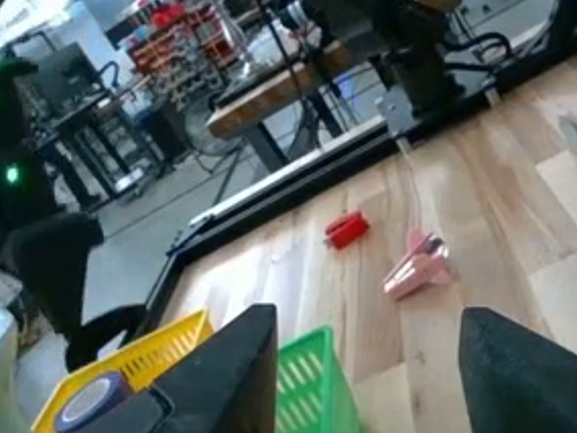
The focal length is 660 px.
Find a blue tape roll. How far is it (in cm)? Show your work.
Position in the image: (104, 391)
Opposite edges: (55, 426), (124, 379)
Apparent size = √((124 − 55)² + (426 − 379)²) = 83 px
True size ≈ 6.2 cm
Distance = focal length × true size ÷ apparent size = 660 × 6.2 ÷ 83 = 49.3 cm
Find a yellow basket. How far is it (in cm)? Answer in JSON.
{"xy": [149, 356], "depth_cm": 53.3}
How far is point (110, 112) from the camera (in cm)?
440.6
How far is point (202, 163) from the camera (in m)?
4.561
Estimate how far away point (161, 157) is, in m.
4.498
